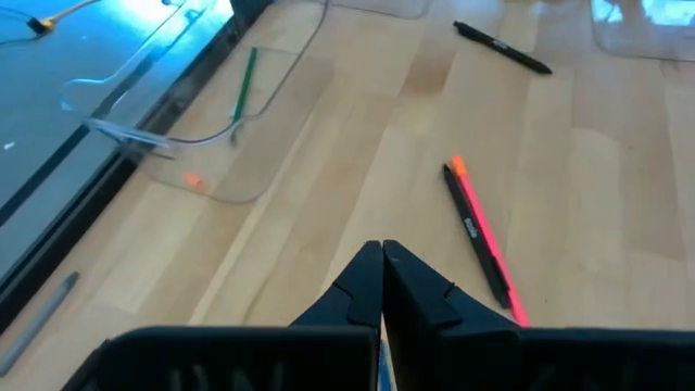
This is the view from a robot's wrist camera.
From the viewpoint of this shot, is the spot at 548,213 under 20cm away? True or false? false
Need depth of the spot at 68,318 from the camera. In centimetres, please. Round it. Looks like 30cm.
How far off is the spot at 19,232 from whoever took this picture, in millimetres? The spot at 19,232 sits about 334mm away.
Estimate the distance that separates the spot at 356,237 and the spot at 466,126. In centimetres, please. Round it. roughly 18cm
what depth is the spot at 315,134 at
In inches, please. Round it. Roughly 15in from the viewpoint.
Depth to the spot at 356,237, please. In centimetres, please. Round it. Somewhere near 32cm.
